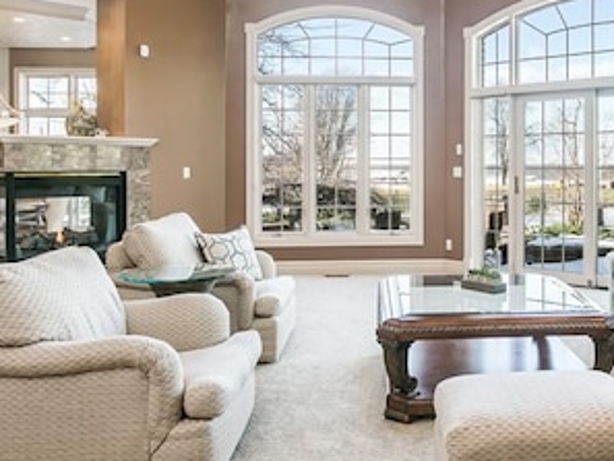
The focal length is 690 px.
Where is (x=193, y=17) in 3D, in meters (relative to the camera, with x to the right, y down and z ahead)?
(-1.15, -2.24, 7.42)

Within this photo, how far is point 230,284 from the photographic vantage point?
4341 millimetres

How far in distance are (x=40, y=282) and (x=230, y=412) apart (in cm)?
88

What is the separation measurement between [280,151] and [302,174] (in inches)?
14.0

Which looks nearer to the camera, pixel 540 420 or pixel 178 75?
pixel 540 420

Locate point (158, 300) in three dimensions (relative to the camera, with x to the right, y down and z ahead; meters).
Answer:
(-0.67, 0.32, 3.49)

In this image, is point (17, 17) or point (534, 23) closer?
point (534, 23)

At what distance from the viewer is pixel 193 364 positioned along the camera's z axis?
10.0 ft

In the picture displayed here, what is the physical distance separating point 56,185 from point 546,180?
4.64 m

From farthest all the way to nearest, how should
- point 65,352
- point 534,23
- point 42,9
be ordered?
point 42,9, point 534,23, point 65,352

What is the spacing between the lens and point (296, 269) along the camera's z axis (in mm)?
7721

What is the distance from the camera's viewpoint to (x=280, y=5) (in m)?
7.54

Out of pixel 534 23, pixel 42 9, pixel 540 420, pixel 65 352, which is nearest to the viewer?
pixel 540 420

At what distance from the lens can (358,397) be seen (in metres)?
3.71

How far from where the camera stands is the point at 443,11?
24.1 ft

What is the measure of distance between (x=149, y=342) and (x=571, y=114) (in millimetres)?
5034

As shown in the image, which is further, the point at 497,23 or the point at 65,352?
the point at 497,23

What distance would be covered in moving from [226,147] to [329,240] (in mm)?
1506

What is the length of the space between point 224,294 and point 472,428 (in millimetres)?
2371

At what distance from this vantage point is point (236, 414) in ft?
9.74

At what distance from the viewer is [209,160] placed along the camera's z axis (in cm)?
766

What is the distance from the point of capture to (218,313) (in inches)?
136

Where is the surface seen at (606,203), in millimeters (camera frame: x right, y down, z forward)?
(2847, -239, 6182)
